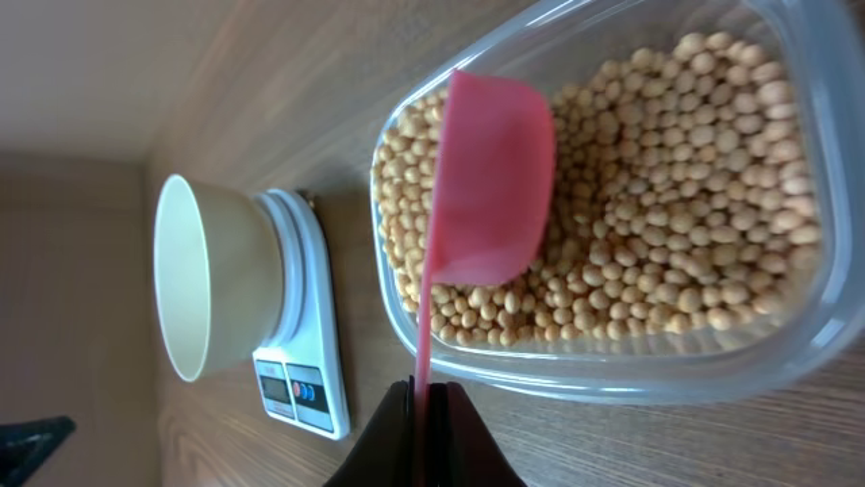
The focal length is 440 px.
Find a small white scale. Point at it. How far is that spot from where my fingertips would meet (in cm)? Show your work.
Where the fingertips would meet: pixel (427, 404), depth ≈ 9.5 cm
Small white scale: pixel (295, 359), depth ≈ 38.3 cm
Forward = object depth - fingertip depth = 38.3 - 9.5 = 28.8 cm
Right of the fingertips ≈ -11.6 cm
Down from the fingertips ≈ 6.7 cm
Total distance = √(forward² + right² + down²) = √(28.8² + (-11.6)² + 6.7²) = 31.8 cm
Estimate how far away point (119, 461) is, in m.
0.94
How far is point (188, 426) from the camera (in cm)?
77.3
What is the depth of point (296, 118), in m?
0.41
